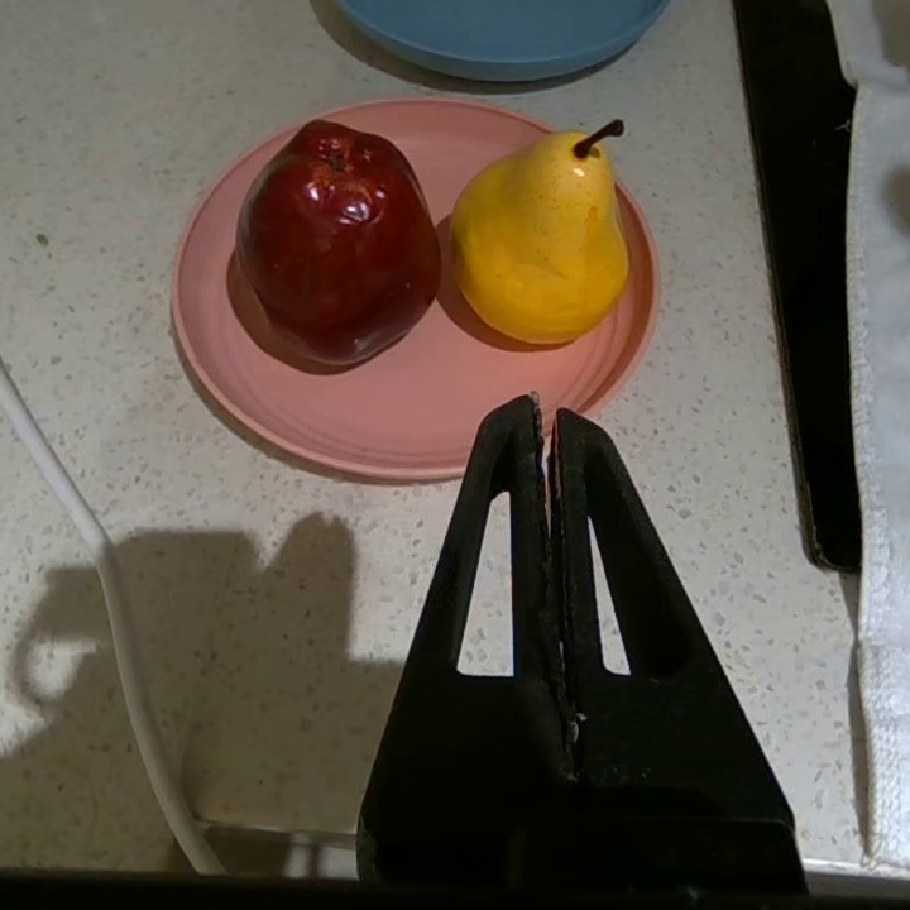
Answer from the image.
Q: How should the pink plate located at x=378, y=418 be displaced, using the camera's left/right, up/down and forward/back directions, so that it sits where the red apple located at x=338, y=235 is? (Unit: inches) Roughly is fine.
A: left: 0 inches, up: 2 inches, back: 2 inches
Q: In screen terms, is the yellow pear up or down from the pink plate located at x=378, y=418?
A: up
Q: Horizontally in the image, is the red apple on the left or the right of the yellow pear?
A: left
